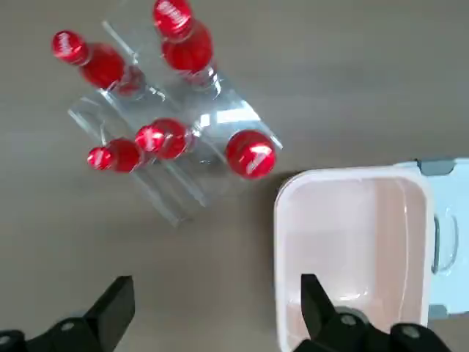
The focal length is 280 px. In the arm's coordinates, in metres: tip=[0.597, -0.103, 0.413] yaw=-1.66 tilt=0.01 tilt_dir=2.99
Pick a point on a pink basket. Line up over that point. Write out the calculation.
Pink basket: at (282, 199)
Going straight down, the gripper lands at: (232, 178)
Error right in the image ≈ 0.076 m
Error up in the image ≈ -0.012 m
Image right, in the arm's axes = (cos(yaw), sin(yaw)) = (cos(-1.66), sin(-1.66)) = (-0.089, -0.996)
Image up, in the arm's axes = (-sin(yaw), cos(yaw)) = (0.996, -0.089)
Move = error right * image right + error up * image up = 0.076 * (-0.089, -0.996) + (-0.012) * (0.996, -0.089) = (-0.019, -0.075) m
New position = tip + move = (0.597, -0.103) + (-0.019, -0.075) = (0.578, -0.178) m
Distance to move = sqrt((-0.019)^2 + (-0.075)^2) = 0.077 m
Already lined up (within 0.02 m)? 0.077 >= 0.02, so no
